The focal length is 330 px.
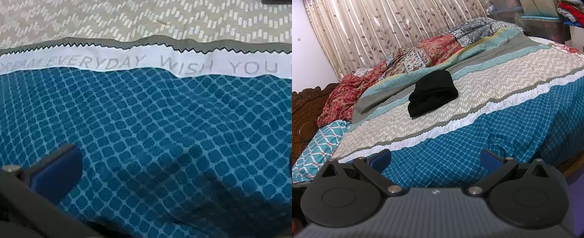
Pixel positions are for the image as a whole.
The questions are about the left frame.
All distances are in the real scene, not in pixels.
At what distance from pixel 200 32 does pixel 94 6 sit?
0.185 meters

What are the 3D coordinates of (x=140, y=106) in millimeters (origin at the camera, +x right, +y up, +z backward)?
(-6, 12, -316)

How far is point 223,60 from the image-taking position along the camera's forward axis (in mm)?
342

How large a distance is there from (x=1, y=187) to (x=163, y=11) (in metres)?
0.373

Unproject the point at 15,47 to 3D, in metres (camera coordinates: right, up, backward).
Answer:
(-0.200, 0.101, -0.467)

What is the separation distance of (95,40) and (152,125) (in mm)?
175

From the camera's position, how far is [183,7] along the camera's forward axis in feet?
1.385

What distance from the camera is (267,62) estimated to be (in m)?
0.327

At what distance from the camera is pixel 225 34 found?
1.214 feet

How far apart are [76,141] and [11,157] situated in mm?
80

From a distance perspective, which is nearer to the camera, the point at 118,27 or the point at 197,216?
the point at 197,216

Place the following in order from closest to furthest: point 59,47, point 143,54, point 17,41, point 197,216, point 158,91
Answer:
point 197,216
point 158,91
point 143,54
point 59,47
point 17,41

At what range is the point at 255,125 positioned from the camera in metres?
0.275

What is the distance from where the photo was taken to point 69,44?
0.426 meters

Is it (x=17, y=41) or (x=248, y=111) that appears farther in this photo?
(x=17, y=41)

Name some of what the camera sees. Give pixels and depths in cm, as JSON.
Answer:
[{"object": "bed cover", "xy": [137, 4], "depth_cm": 44.9}]

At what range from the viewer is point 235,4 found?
0.403 m

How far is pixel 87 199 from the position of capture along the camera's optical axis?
0.915 ft
